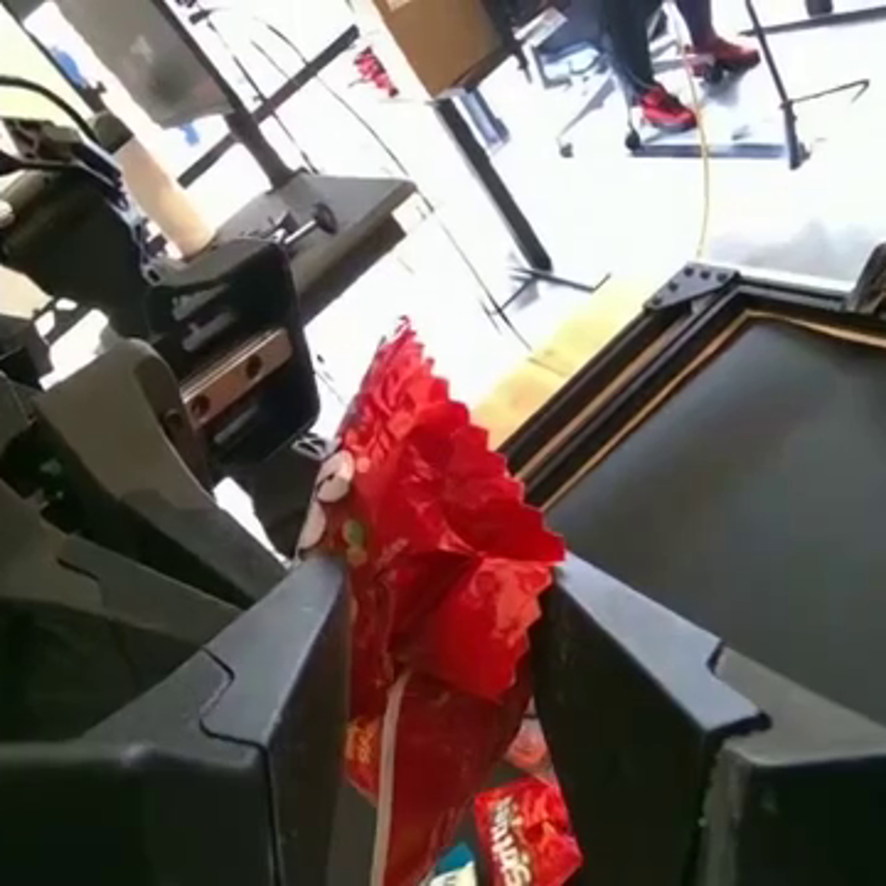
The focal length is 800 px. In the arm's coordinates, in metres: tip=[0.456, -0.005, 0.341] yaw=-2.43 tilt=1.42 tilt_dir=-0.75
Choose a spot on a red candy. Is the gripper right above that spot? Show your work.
Red candy: pixel (419, 513)
Spot straight below the gripper: (449, 579)
Gap right in the image ≈ 0.004 m
Gap up in the image ≈ 0.000 m
Image right, in the arm's axes = (cos(yaw), sin(yaw)) = (cos(-2.43), sin(-2.43)) = (-0.757, -0.653)
Image up, in the arm's axes = (-sin(yaw), cos(yaw)) = (0.653, -0.757)
Move = gap right * image right + gap up * image up = 0.004 * (-0.757, -0.653) + 0.000 * (0.653, -0.757) = (-0.003, -0.003) m
New position = tip + move = (0.456, -0.005) + (-0.003, -0.003) = (0.453, -0.008) m
Length of the move = sqrt((-0.003)^2 + (-0.003)^2) = 0.004 m
Lined up (within 0.02 m)? 0.004 < 0.02, so yes
